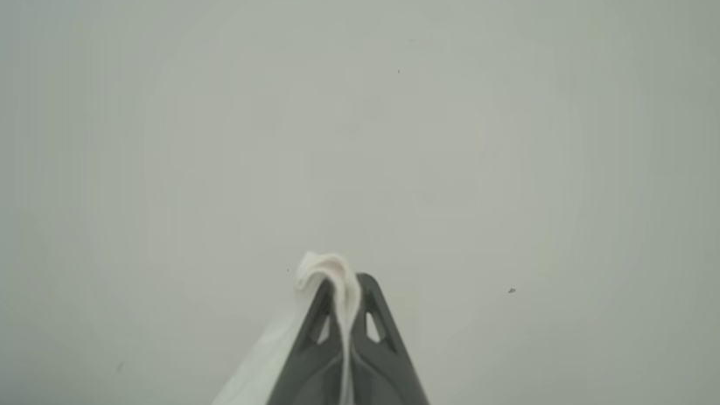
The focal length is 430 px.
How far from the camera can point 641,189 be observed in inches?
16.95

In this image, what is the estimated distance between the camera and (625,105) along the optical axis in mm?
405

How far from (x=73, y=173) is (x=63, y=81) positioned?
81 millimetres

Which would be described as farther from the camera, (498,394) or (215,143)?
(498,394)

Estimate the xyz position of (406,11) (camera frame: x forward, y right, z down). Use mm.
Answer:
(376, 39, -160)

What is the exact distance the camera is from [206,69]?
0.380 m

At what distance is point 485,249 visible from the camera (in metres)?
0.442

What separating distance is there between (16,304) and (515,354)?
0.540m

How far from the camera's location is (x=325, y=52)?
0.382 metres

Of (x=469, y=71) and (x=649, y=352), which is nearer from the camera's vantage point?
(x=469, y=71)

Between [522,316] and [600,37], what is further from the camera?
[522,316]

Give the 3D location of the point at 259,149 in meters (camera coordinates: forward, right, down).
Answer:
(0.401, -0.093, -0.048)

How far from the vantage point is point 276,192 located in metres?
0.412

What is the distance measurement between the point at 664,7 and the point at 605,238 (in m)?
0.216

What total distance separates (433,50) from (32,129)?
0.362 m

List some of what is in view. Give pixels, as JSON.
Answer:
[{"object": "garment", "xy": [327, 267]}]

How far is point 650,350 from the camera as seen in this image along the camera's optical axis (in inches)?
19.07

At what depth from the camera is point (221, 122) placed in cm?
39.3
